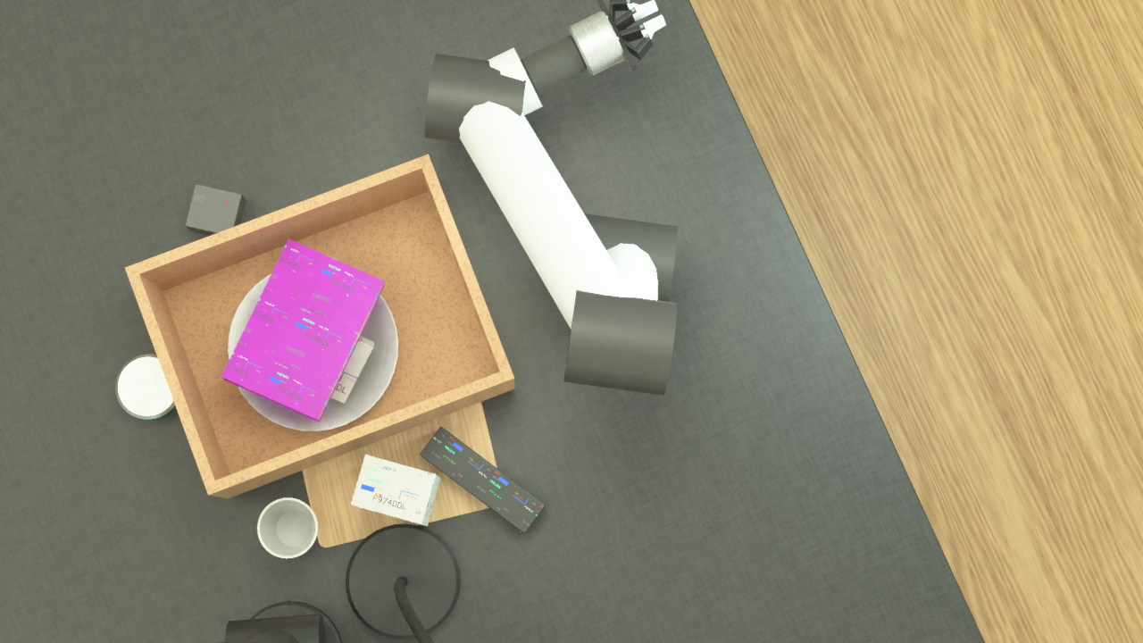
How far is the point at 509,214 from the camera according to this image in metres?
2.391

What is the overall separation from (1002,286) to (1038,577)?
51.8 centimetres

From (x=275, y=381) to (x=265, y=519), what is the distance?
0.594ft

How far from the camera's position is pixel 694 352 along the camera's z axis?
2681 millimetres

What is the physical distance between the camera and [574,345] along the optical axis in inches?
88.63

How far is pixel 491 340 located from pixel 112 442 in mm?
538

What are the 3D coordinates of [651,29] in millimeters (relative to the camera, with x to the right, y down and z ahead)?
(98, -357, 2478)

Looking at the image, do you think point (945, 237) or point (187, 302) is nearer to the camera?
point (187, 302)

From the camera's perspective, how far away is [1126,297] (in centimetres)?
362.6

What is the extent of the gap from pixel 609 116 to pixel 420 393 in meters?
0.448

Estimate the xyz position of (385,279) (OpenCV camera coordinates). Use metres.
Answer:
(-0.246, -0.056, 2.678)

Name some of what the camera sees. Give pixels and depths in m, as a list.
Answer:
- book [304,330]: 2.552 m
- can [144,388]: 2.622 m

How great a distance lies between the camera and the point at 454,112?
2.451 m

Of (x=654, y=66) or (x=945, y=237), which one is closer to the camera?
(x=654, y=66)

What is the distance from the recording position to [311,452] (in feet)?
8.150

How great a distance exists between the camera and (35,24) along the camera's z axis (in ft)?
8.883

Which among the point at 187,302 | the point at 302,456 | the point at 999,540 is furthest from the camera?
the point at 999,540

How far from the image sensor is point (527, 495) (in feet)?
8.578
